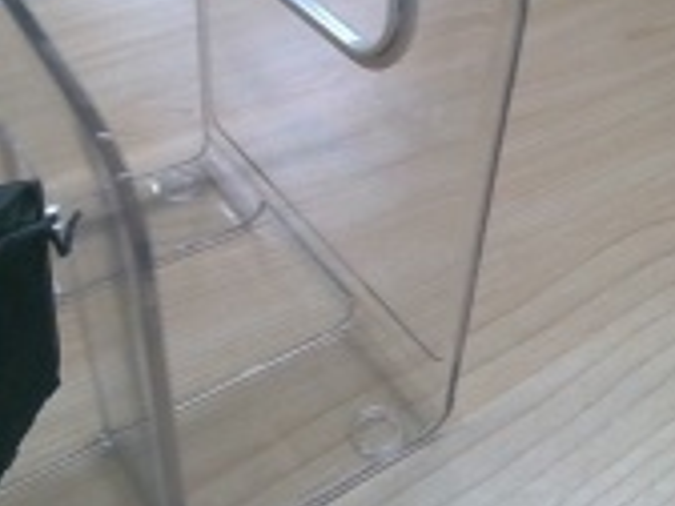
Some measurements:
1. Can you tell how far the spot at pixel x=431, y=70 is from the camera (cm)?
18.3 centimetres
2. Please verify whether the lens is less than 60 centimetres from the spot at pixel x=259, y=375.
Yes
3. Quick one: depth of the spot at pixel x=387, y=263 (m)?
0.232 metres
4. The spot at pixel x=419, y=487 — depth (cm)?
23.6 centimetres
